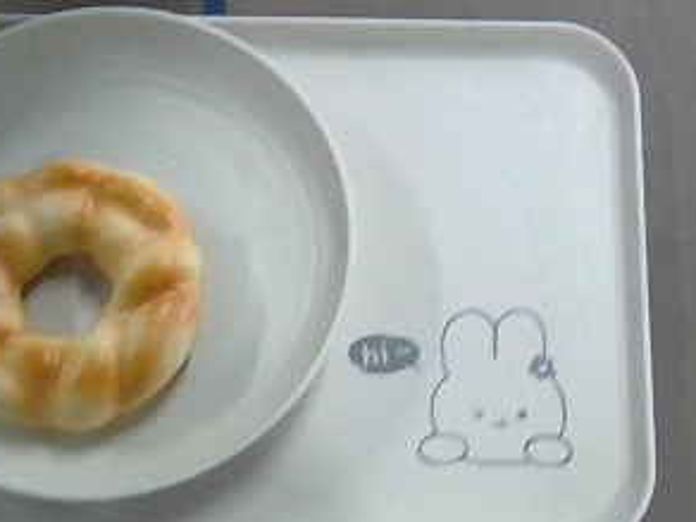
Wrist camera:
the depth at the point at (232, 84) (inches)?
~18.3 in

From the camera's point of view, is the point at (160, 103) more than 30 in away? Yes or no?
No

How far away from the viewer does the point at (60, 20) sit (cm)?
~46.1 cm

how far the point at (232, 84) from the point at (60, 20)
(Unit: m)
~0.074 m

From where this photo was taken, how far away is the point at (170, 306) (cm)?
~41.7 cm

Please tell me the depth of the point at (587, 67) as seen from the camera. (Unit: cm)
~48.2 cm

